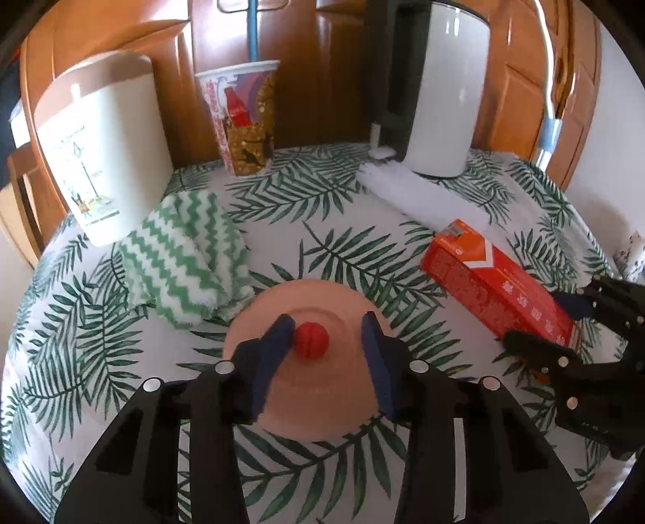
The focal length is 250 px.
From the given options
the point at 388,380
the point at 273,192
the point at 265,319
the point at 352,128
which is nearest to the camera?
the point at 388,380

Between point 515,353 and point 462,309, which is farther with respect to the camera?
point 462,309

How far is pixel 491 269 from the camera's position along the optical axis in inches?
5.45

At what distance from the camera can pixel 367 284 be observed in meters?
0.168

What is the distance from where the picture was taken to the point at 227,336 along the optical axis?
130 millimetres

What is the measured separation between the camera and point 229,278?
0.474ft

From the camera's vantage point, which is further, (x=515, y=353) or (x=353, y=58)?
(x=353, y=58)

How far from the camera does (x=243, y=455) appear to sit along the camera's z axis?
0.093m

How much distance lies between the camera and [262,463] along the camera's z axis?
9.1 centimetres

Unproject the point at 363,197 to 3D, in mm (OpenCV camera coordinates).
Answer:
(43, -65, 239)

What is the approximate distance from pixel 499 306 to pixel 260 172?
0.868 ft

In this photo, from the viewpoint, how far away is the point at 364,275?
173 mm

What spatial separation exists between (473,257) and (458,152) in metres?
0.190

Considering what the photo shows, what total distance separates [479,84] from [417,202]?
199 millimetres

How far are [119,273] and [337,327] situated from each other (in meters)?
0.194

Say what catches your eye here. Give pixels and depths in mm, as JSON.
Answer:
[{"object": "pink plate", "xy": [323, 411], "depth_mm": 106}, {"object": "red cap", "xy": [311, 341], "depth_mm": 116}]

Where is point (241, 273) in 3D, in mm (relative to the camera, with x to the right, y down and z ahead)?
(-53, 7, 162)

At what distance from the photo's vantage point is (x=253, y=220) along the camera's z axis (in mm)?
213
